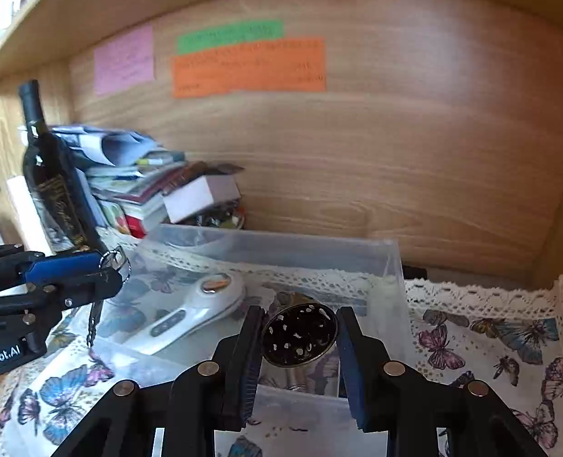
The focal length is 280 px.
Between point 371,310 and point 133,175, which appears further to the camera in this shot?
point 133,175

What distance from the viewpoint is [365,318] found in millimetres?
263

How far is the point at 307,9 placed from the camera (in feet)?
0.77

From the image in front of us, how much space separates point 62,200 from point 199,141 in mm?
200

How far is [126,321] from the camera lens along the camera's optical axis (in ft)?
0.86

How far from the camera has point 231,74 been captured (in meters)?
0.30

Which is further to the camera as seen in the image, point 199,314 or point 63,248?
point 63,248

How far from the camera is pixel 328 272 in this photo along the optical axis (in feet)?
0.98

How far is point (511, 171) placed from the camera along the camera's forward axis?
23.9 centimetres

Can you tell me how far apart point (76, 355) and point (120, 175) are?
21.6 cm

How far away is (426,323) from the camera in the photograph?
0.803ft

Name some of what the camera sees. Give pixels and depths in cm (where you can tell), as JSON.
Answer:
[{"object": "butterfly-print cloth", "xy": [511, 356], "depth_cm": 19.0}, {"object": "dark wine bottle", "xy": [55, 183]}, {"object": "keys", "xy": [96, 319]}]

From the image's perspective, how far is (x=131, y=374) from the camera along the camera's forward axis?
8.27 inches

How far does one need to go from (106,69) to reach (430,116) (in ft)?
1.55

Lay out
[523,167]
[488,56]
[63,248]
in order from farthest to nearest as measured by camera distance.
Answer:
[63,248] > [523,167] > [488,56]

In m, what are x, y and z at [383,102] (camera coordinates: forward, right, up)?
(0.265, 0.106, 0.136)

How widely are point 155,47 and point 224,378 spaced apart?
0.41 meters

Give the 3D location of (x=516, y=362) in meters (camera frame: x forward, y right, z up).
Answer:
(0.180, 0.230, -0.129)
